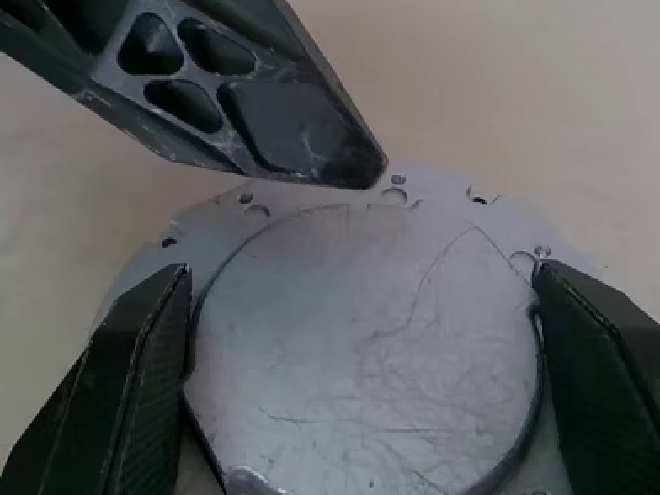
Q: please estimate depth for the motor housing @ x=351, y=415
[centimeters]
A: 9.3 centimeters
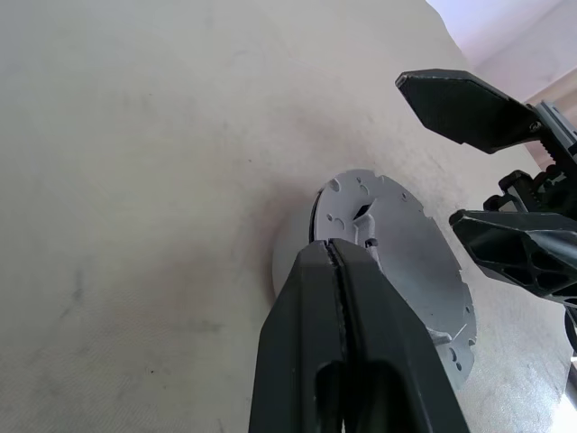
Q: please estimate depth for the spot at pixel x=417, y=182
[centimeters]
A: 25.0 centimeters
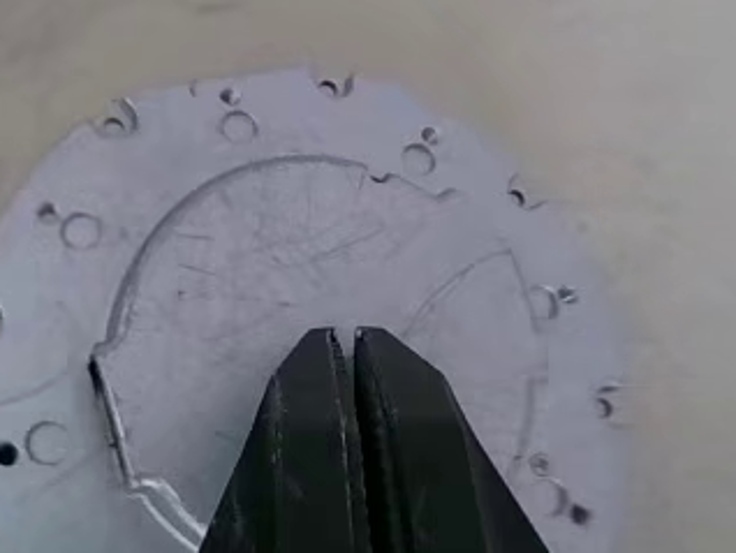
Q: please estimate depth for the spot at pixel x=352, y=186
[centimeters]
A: 11.6 centimeters
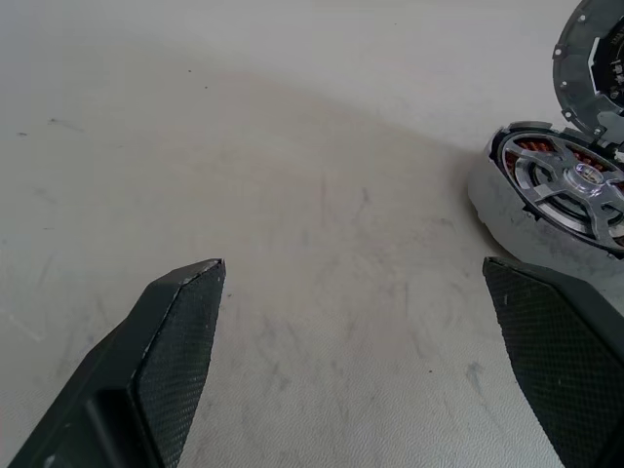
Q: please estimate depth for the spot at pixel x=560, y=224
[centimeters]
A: 14.9 centimeters
